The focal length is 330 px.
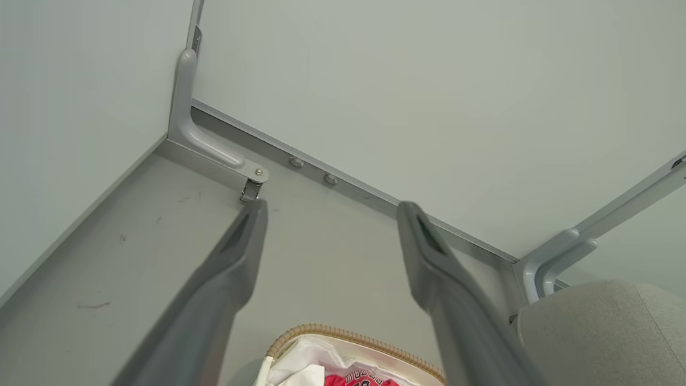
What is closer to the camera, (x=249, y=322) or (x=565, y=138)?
(x=249, y=322)

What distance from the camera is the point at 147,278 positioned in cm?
48.8

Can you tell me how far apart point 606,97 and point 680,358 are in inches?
16.97

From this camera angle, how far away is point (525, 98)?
616mm

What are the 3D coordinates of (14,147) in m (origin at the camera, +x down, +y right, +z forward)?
(-0.040, -0.284, 0.255)

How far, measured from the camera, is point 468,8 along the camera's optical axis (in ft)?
1.727

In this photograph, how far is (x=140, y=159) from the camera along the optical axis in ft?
1.727

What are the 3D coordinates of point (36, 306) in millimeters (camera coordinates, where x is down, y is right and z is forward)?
(152, -410, 396)

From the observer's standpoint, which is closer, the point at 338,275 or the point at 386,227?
the point at 338,275

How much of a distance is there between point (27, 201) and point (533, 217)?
91.8 cm

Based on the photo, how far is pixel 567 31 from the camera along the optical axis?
53.6 cm

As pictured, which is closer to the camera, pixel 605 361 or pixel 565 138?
pixel 605 361

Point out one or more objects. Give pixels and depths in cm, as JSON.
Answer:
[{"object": "seat", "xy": [630, 357], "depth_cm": 47.7}]

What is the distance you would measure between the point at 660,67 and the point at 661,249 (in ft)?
1.655

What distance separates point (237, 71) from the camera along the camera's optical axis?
632mm

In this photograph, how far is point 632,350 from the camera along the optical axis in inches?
18.93

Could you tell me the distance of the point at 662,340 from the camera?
0.471 meters

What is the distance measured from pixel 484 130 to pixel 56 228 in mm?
721
